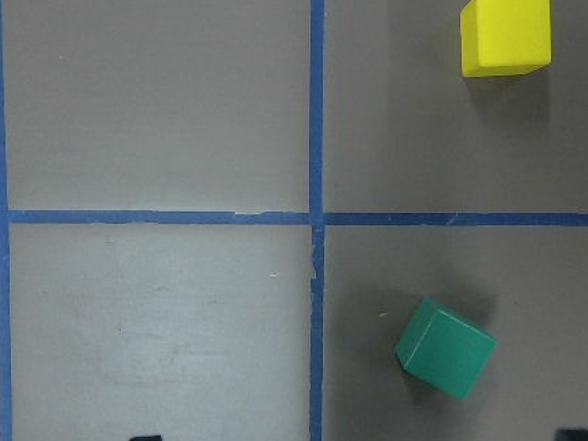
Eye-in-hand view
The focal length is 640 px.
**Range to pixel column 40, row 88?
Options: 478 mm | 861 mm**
478 mm

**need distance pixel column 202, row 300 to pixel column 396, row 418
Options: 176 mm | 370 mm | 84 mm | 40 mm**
176 mm

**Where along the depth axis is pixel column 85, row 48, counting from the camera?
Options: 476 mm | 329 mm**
476 mm

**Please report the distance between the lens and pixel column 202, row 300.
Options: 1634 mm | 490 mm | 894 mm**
490 mm

